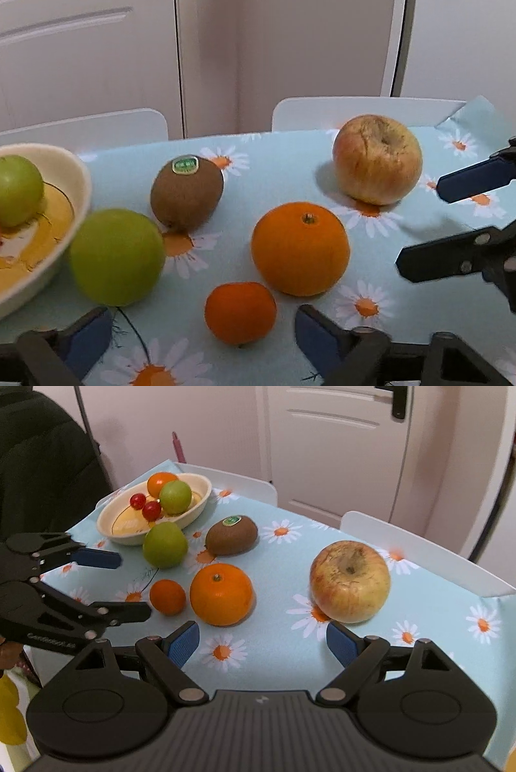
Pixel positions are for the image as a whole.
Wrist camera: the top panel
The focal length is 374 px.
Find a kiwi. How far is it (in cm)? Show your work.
Location: (187, 193)
Edges: (167, 227), (203, 157)
Apparent size = √((203 - 167)² + (227 - 157)²) = 79 px
Physical size ≈ 5.6 cm
Depth = focal length × physical size / apparent size = 374 × 5.6 / 79 = 26.5 cm
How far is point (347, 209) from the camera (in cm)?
27.3
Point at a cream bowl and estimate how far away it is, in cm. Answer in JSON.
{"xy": [81, 182], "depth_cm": 25.3}
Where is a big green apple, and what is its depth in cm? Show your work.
Location: (117, 257)
Edges: (72, 240), (160, 274)
Apparent size = √((160 - 72)² + (274 - 240)²) = 94 px
Physical size ≈ 5.1 cm
Depth = focal length × physical size / apparent size = 374 × 5.1 / 94 = 20.3 cm
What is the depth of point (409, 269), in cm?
15.4
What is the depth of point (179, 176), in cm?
24.9
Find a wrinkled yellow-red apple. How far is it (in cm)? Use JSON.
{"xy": [377, 158], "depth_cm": 23.8}
